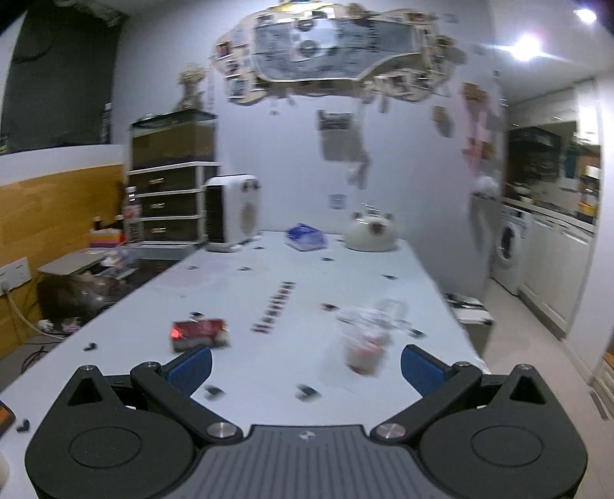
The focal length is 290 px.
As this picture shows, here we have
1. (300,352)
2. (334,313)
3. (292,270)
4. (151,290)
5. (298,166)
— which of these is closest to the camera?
(300,352)

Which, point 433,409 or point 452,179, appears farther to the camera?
point 452,179

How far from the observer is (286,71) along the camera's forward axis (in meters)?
0.862

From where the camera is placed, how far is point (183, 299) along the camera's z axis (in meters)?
0.558

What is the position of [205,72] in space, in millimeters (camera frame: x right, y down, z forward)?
(-391, -807, 845)

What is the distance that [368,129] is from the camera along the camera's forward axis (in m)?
0.926

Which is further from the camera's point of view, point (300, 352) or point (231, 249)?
point (231, 249)

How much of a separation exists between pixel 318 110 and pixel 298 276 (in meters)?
0.616

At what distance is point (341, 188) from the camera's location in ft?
3.376

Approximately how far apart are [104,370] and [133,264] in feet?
2.053

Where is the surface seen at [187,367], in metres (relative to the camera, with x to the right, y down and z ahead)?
(-0.052, 0.038, 0.114)

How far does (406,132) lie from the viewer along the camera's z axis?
0.906m

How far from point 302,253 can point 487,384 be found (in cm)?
80.0

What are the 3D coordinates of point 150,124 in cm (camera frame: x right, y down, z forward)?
(-58.3, -58.5, 84.0)

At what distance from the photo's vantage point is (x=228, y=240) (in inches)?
33.18

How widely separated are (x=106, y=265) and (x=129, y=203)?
25.6 centimetres

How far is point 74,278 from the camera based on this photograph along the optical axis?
674 millimetres

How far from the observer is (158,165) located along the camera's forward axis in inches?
34.95

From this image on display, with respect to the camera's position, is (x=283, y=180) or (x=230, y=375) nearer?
(x=230, y=375)

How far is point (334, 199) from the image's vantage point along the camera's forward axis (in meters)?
1.048

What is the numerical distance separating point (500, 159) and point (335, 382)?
1071 mm

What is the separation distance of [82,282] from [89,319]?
0.442 feet

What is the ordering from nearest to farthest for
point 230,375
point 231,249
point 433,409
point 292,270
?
point 433,409 → point 230,375 → point 292,270 → point 231,249
